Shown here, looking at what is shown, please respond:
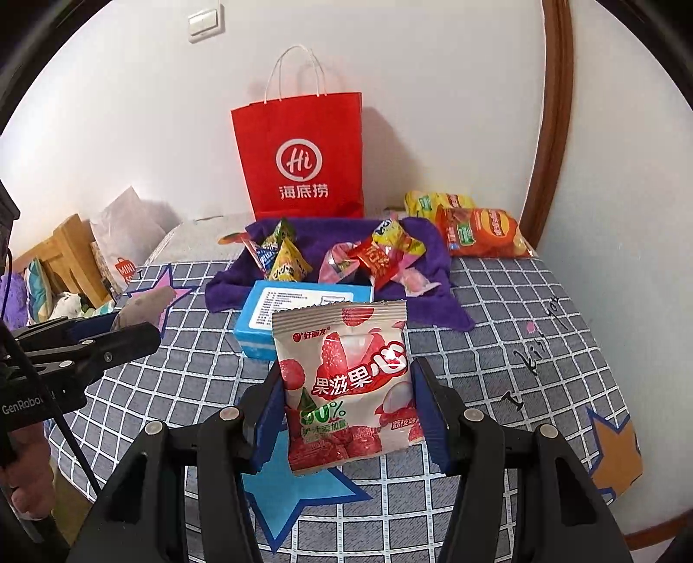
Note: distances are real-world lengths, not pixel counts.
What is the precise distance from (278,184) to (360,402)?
1.536 ft

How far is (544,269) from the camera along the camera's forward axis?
0.439 m

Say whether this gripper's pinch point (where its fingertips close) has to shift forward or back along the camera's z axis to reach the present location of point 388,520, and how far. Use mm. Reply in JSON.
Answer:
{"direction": "forward", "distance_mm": 52}

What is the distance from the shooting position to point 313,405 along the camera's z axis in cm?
9.7

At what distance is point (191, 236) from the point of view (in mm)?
554

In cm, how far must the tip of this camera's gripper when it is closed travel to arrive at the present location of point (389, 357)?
2.9

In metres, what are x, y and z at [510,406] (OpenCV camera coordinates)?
(0.187, 0.131, 0.256)

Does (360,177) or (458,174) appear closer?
(360,177)

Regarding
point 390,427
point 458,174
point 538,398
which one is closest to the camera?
point 390,427

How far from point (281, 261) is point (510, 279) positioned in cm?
38.7

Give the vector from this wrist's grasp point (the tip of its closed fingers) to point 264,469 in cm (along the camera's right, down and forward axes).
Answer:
(-9.0, 14.0, 8.8)

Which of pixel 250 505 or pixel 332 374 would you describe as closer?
pixel 332 374

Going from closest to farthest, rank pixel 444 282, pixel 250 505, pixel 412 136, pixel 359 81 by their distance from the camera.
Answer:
1. pixel 250 505
2. pixel 444 282
3. pixel 359 81
4. pixel 412 136

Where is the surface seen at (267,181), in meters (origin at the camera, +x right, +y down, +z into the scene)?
(-0.162, -0.218, 0.459)

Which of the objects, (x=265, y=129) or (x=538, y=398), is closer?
(x=538, y=398)

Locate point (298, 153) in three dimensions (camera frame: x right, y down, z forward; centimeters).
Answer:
(-9.4, -25.0, 41.8)

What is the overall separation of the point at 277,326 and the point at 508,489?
0.921 ft

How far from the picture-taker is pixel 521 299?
381 millimetres

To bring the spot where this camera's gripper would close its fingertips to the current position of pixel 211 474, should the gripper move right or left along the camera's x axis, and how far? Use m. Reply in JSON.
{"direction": "left", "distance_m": 0.036}

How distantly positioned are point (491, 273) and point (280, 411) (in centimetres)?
44.1

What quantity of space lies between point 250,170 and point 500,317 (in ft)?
1.644

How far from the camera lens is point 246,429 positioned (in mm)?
70

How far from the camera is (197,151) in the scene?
0.498 m

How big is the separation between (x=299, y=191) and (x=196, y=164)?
0.313 meters

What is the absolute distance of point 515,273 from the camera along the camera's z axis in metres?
0.427

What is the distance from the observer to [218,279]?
36.8 centimetres

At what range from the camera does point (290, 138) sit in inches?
15.62
